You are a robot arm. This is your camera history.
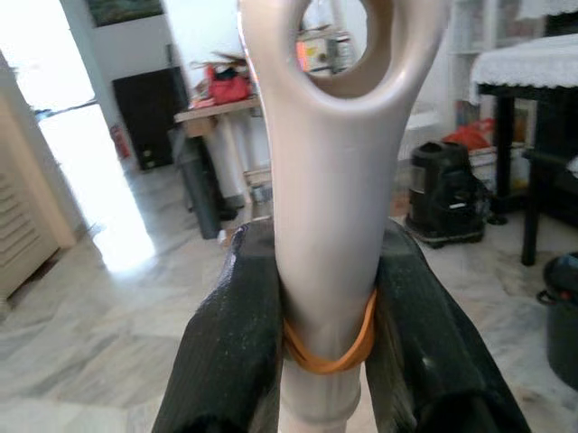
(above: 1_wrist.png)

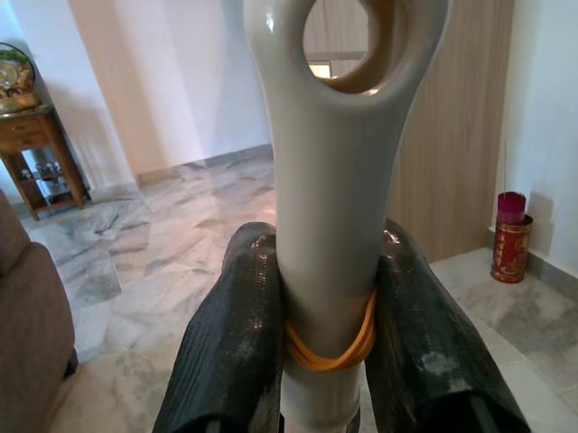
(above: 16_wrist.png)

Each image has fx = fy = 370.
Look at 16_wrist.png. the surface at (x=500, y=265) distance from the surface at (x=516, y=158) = 35.8 cm.
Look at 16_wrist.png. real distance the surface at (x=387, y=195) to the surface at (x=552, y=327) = 127.5 cm.
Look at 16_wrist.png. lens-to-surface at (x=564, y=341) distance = 101.4 cm.
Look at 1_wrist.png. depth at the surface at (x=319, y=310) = 6.9 cm.
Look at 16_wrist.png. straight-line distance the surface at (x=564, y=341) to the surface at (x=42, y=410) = 138.4 cm.
